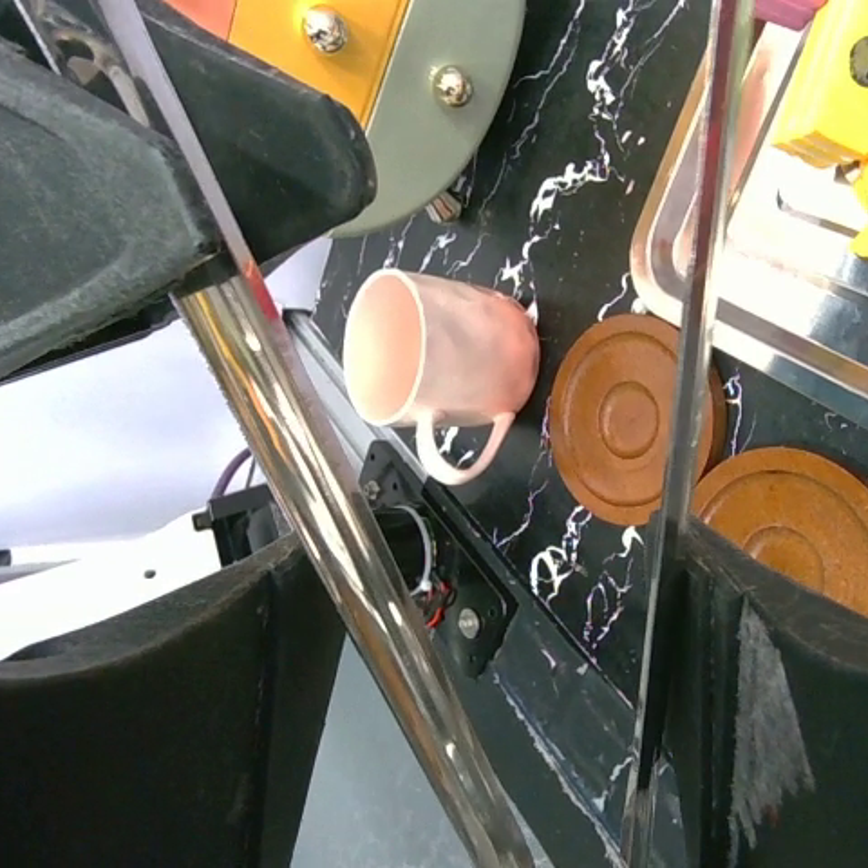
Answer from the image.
gripper needs to avoid the pink cup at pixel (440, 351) — move left or right?
Answer: right
the spot where the brown saucer at pixel (613, 389) is: what camera-relative move (left/right, up/down, forward/back) gets the pink cup at pixel (440, 351) there? Measure in inches. Count right and down and forward as positive.
Answer: [3.6, 0.8, 0.2]
